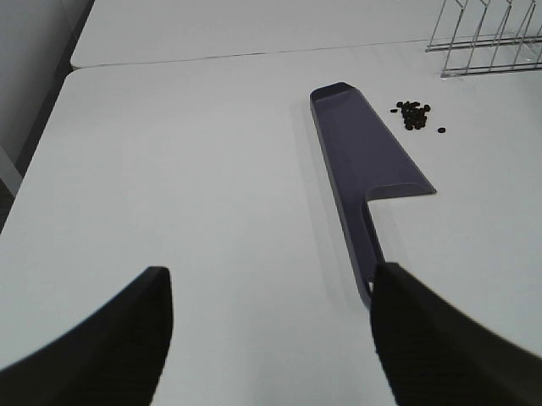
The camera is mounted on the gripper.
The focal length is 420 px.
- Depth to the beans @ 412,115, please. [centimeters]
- 57.1 cm.
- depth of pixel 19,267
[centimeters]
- 43.4 cm.
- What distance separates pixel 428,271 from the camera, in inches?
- 16.1 in.
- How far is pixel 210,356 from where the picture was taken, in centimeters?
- 36.3 cm.
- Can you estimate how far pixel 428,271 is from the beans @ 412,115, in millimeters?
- 245 mm.
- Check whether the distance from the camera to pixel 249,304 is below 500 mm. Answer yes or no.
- Yes.
